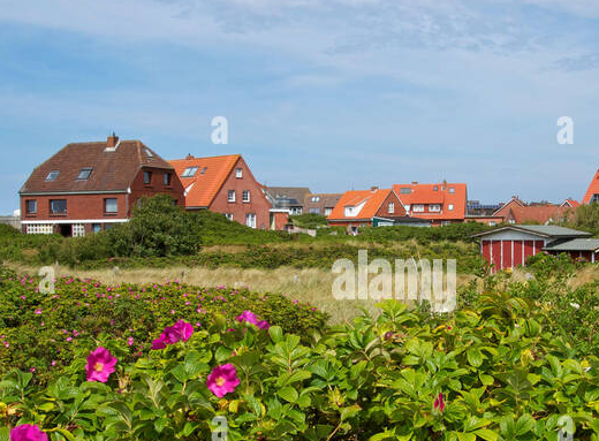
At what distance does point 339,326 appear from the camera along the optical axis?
2763 millimetres

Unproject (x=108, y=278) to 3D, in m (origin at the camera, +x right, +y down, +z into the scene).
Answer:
(-6.07, 1.96, 26.69)

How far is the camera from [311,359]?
7.79 feet

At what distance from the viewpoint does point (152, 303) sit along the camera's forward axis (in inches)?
363

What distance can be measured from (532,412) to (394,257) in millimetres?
31541

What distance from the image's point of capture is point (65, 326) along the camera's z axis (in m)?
8.69

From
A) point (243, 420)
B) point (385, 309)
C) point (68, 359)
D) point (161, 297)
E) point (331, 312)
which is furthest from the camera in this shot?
point (331, 312)

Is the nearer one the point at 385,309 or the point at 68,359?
the point at 385,309

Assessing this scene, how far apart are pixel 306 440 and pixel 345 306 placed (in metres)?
12.6

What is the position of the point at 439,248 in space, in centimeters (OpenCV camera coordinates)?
(734, 147, 4133)

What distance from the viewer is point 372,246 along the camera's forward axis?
1561 inches

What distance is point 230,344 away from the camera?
8.28ft

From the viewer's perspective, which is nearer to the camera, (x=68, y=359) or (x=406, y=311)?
(x=406, y=311)

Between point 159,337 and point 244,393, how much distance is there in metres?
0.79

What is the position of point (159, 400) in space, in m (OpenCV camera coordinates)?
(-0.37, 0.48, 2.12)

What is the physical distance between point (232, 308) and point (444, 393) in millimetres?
6167

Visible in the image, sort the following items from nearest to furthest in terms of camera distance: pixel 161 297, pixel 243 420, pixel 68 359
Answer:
pixel 243 420 → pixel 68 359 → pixel 161 297

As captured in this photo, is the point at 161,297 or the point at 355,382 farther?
the point at 161,297

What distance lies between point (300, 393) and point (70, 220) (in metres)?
55.5

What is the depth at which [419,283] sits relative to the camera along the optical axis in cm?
1459

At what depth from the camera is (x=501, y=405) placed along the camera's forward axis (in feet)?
7.36

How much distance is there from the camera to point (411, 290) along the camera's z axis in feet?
48.5

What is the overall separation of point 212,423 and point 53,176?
188 ft
